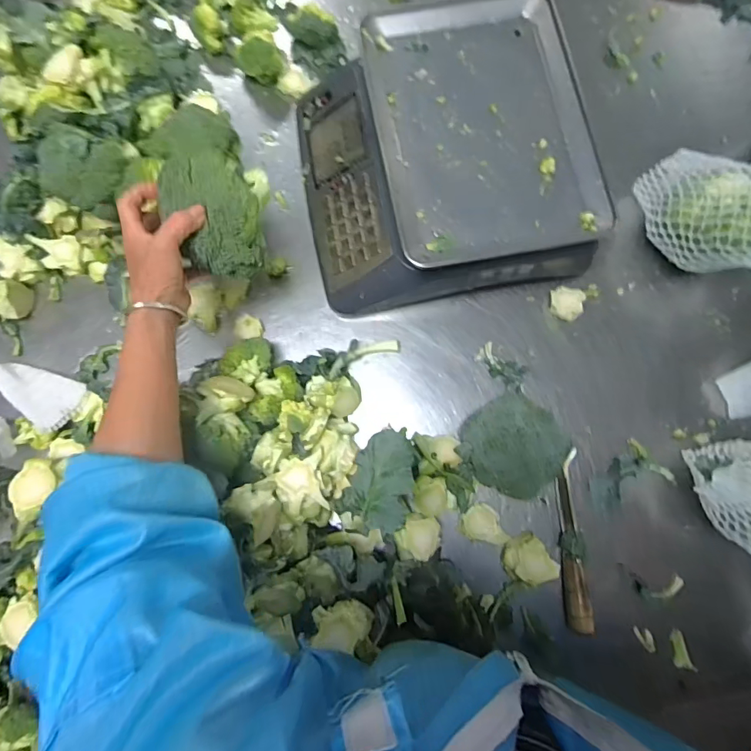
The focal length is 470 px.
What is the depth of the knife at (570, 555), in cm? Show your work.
Edges: (564, 459), (583, 635)
Actual size parallel to the image plane ≈ 20.8 cm
Apparent size = sqrt((583 - 564)^2 + (635 - 459)^2) = 177 px
Depth = focal length * actual size / apparent size = 470 * 20.8 / 177 = 55.2 cm
